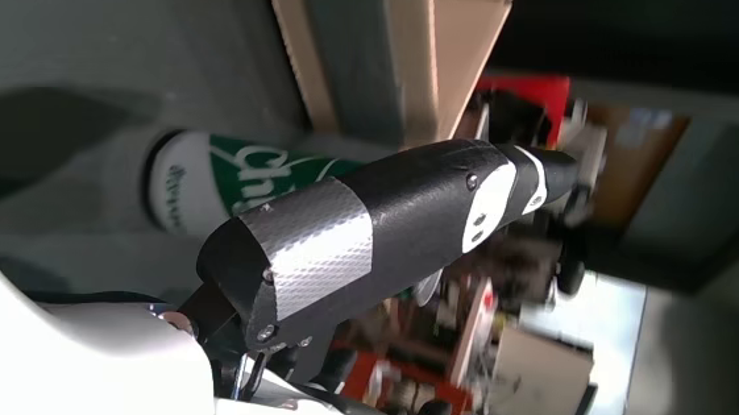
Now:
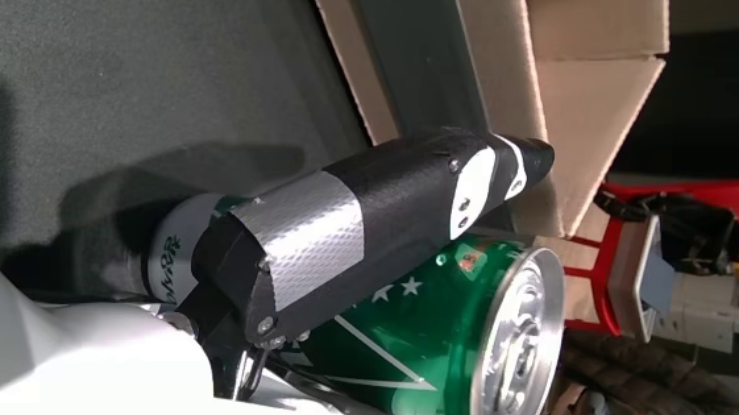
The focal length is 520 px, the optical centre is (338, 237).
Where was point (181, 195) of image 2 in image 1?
[171, 130]
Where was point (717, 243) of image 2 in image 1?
[531, 131]
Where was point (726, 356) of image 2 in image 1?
[529, 225]
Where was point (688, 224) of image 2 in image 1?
[510, 114]
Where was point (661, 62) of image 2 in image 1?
[509, 5]
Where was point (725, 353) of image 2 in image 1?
[528, 224]
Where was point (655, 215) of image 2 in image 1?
[486, 103]
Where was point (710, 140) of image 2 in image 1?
[531, 37]
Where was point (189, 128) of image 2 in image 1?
[172, 77]
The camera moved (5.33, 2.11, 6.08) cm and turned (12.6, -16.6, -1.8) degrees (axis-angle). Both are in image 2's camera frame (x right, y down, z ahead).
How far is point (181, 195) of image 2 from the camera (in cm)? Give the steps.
Match in image 1: (171, 130)
Lens distortion: small
With the camera's turn undone = (171, 130) rotated by (-12.6, 16.6, 1.8) degrees = (331, 246)
Parallax in x = 331 - 181 = 150 px
Pixels from centre = 331 - 338 = -7 px
Depth = (focal length · move right - pixels from centre · move ahead) / parallax = (520 · 5.33 - (-7) · 6.08) / 150 = (2771.6 - (-42.56)) / 150 = 2814.16 / 150 = 18.8 cm
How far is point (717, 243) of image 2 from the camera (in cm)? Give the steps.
Match in image 1: (531, 131)
Lens distortion: small
With the camera's turn undone = (531, 131) rotated by (-12.6, 16.6, 1.8) degrees = (725, 249)
Parallax in x = 725 - 717 = 8 px, too small to triangulate
Estimated depth ≈ 158.4 cm
